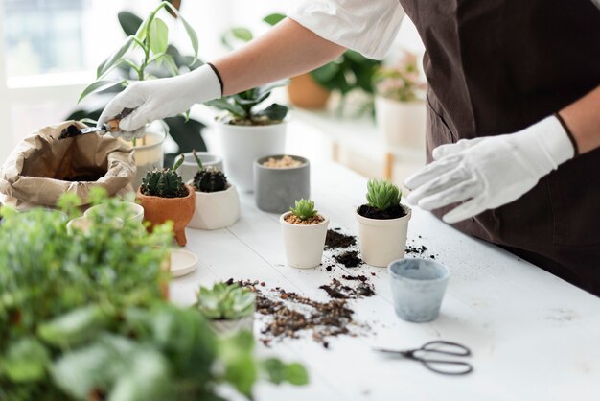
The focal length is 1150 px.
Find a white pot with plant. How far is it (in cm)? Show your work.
Location: (249, 131)
Opposite edges: (240, 189), (260, 86)
Apparent size = √((260 − 240)² + (189 − 86)²) = 105 px
Actual size ≈ 17.3 cm
Distance = focal length × actual size / apparent size = 1150 × 17.3 / 105 = 189.5 cm
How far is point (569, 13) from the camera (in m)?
1.541
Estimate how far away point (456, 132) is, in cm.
166.1
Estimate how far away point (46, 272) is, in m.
1.220
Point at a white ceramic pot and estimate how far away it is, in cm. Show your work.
Location: (248, 149)
Opposite edges: (225, 172), (286, 122)
Apparent size = √((286 − 225)² + (172 − 122)²) = 79 px
Actual size ≈ 12.9 cm
Distance = focal length × actual size / apparent size = 1150 × 12.9 / 79 = 187.8 cm
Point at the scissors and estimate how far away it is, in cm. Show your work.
Location: (434, 356)
Opposite edges: (374, 348), (472, 365)
Apparent size = √((472 − 374)² + (365 − 348)²) = 99 px
Actual size ≈ 12.0 cm
Distance = focal length × actual size / apparent size = 1150 × 12.0 / 99 = 139.4 cm
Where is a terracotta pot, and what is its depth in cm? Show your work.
Location: (170, 211)
Opposite edges: (140, 203), (191, 218)
Apparent size = √((191 − 140)² + (218 − 203)²) = 53 px
Actual size ≈ 7.5 cm
Distance = focal length × actual size / apparent size = 1150 × 7.5 / 53 = 162.7 cm
